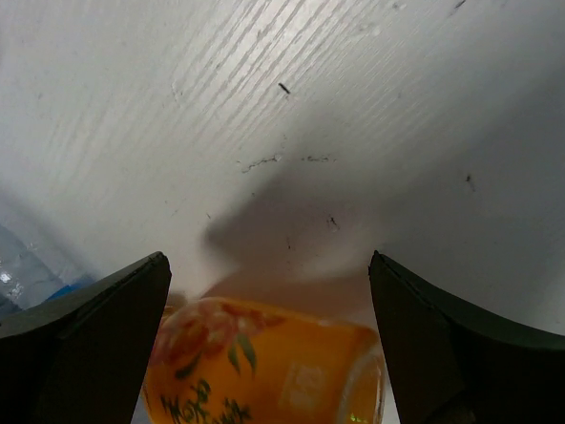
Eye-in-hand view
Distance of the spot at pixel (136, 89) from the lens? A rough figure will do.
That's 0.14 metres.

Which of these is closer to the viewer: the spot at pixel (538, 186) or the spot at pixel (244, 204)?
Looks like the spot at pixel (538, 186).

Need depth of the spot at pixel (18, 184) from the camera. A rough figure will do.
It's 0.18 metres away.

What's the distance from my viewpoint to the spot at pixel (94, 396)? A rough figure will do.
The camera is 0.09 metres from the spot at pixel (94, 396).

Give me the range from the camera to the spot at pixel (485, 182). A rough figure will do.
Roughly 0.12 metres from the viewpoint.

Tell me how far it is between the spot at pixel (546, 292) and the spot at pixel (485, 182). A rough figure will do.
Approximately 0.05 metres.

What distance separates the spot at pixel (546, 292) from the camera? A rough figure will do.
Estimated at 0.13 metres.

